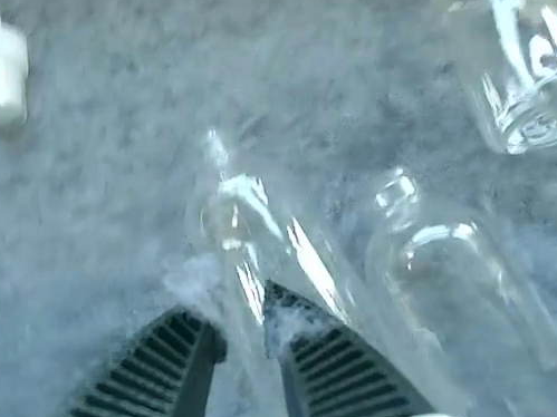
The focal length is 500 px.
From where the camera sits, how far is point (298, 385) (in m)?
0.09

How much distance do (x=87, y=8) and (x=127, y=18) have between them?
2.3cm

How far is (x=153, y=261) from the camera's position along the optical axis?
18.1 cm

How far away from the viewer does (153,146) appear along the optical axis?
20.5 cm

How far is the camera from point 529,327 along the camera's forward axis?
168 millimetres

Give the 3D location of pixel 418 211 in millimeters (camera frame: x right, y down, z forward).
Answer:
(51, 1, 187)

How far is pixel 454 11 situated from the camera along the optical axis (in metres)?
0.23

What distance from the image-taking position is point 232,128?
0.681 ft

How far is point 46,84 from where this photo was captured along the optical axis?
0.22 metres

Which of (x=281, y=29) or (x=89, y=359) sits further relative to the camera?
(x=281, y=29)

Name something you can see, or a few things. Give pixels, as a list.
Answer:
- bare bottle (251, 230)

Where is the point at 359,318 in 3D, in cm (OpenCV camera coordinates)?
(2.5, 3.3, 15.3)

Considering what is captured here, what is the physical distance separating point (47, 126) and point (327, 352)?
0.552 feet

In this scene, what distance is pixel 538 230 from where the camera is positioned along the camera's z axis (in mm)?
183

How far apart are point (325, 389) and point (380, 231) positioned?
10.0cm

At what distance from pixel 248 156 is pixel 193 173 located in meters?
0.02

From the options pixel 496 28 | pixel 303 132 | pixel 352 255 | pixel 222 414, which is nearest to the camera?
pixel 222 414

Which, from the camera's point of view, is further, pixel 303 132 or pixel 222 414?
pixel 303 132
